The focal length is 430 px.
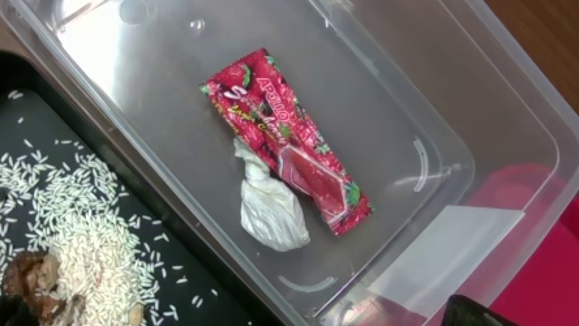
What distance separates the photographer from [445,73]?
0.293 meters

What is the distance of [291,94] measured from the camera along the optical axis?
29.1cm

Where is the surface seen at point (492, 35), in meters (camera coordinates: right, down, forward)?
(0.108, -0.069, 0.242)

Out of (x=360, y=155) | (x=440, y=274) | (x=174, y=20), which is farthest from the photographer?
(x=360, y=155)

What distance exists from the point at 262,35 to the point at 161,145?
109mm

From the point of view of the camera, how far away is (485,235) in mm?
244

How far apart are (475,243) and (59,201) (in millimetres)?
247

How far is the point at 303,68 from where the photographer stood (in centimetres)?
31.3

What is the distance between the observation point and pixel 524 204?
0.788 ft

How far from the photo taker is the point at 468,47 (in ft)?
0.853

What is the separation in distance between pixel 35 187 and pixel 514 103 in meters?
0.293

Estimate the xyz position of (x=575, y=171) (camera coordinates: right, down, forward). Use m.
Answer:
(0.148, 0.005, 0.238)

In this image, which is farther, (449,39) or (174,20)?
(174,20)

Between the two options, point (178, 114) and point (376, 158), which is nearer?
point (178, 114)

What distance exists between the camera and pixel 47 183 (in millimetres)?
251

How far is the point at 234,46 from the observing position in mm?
301

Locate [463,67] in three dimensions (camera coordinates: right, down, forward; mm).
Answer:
(106, -59, 275)

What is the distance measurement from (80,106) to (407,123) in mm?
233

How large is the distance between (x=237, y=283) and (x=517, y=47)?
0.692ft

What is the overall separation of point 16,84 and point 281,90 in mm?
172

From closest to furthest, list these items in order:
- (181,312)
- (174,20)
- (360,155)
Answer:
(181,312) → (174,20) → (360,155)

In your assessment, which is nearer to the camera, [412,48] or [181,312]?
[181,312]

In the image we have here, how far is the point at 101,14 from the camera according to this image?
277mm
